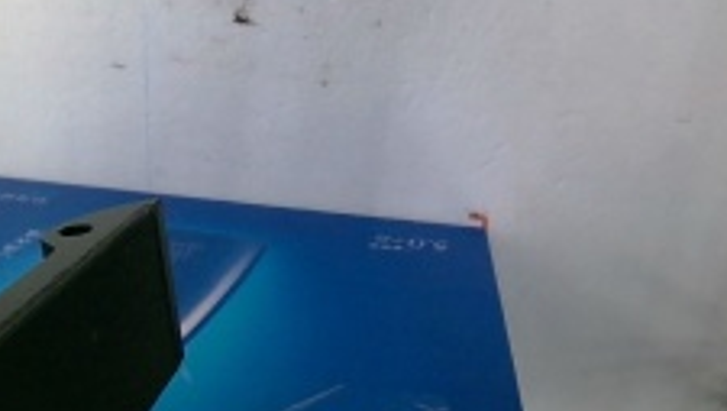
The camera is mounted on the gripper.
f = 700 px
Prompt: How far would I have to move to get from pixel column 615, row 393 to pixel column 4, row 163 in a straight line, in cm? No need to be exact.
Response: approx 30 centimetres

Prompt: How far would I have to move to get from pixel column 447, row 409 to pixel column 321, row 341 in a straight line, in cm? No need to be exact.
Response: approx 5 centimetres

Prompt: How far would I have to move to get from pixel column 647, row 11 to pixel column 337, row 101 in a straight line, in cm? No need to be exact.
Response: approx 14 centimetres

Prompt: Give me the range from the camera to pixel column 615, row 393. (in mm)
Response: About 338 millimetres.

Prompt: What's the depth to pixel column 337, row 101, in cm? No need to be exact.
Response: 30 centimetres.

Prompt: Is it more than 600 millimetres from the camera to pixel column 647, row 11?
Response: no

